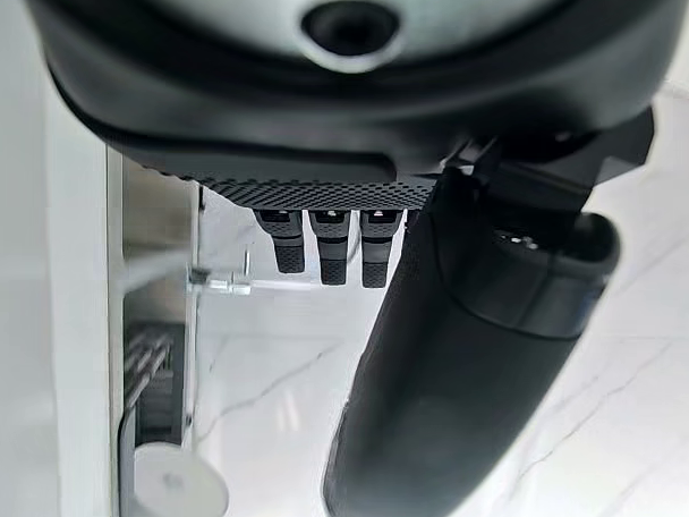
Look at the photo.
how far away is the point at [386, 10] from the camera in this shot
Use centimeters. 4.7 cm.
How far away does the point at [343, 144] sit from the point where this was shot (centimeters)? 6.2 cm.
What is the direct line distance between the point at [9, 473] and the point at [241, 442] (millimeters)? 448 mm.
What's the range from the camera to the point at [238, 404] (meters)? 0.610 m.
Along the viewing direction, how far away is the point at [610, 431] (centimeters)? 67.0 cm.
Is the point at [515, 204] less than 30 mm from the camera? No.
